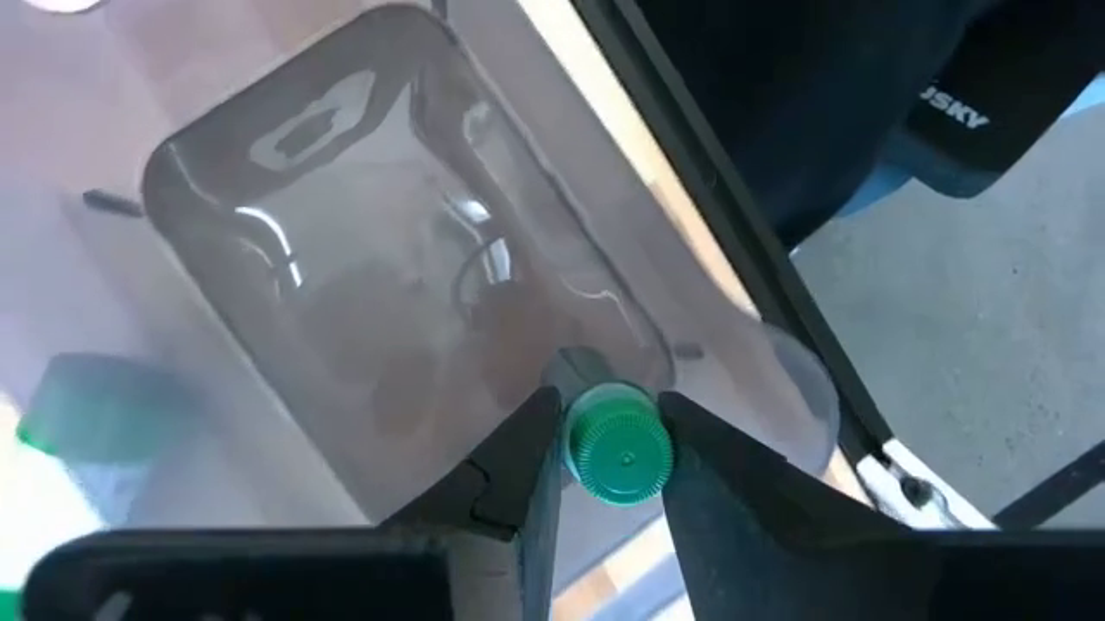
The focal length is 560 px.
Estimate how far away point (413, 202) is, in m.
0.195
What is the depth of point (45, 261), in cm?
18.4
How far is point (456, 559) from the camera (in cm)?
3.8
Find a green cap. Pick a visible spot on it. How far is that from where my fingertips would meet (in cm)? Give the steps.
Where the fingertips would meet: at (609, 413), depth: about 11.0 cm
Green cap: at (618, 456), depth: about 8.9 cm
Ahead = object depth - fingertip depth = 8.9 - 11.0 = -2.1 cm
Right of the fingertips: about 0.0 cm
Down from the fingertips: about 0.3 cm
Straight-line distance = sqrt(ahead^2 + right^2 + down^2) = sqrt((-2.1)^2 + 0.0^2 + 0.3^2) = 2.1 cm
